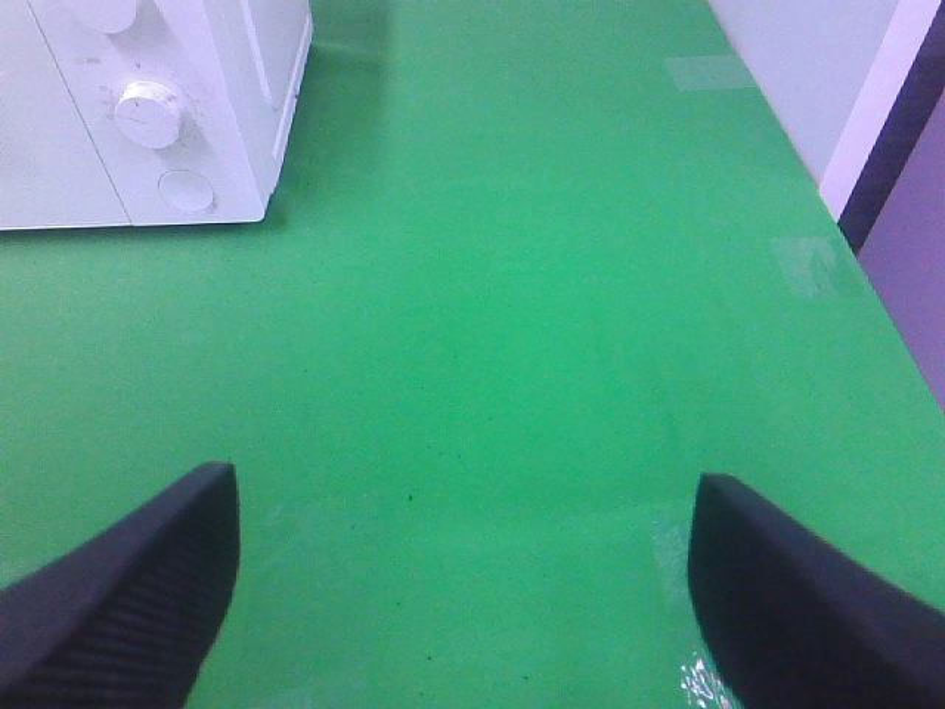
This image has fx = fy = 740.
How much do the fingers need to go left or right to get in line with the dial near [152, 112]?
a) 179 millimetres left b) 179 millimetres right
a) 179 millimetres left
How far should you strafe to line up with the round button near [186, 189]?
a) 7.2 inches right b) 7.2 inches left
b) 7.2 inches left
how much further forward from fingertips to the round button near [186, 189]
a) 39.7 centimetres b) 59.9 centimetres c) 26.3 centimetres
a) 39.7 centimetres
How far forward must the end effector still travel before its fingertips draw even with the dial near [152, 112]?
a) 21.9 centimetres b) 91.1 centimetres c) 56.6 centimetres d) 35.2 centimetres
d) 35.2 centimetres
